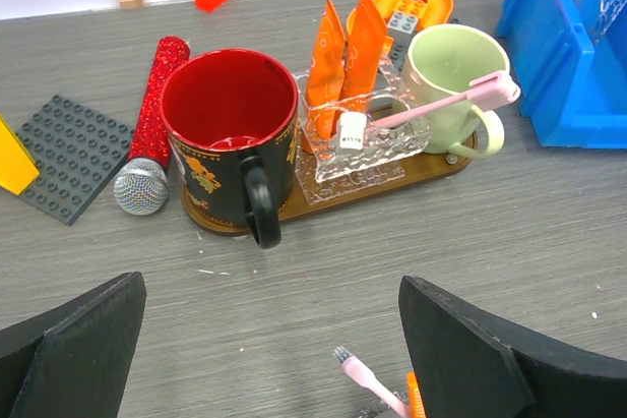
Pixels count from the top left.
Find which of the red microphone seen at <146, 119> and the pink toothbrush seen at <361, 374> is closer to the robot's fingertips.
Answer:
pink toothbrush
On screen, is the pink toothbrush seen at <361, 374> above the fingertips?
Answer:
no
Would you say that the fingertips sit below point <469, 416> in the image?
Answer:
no
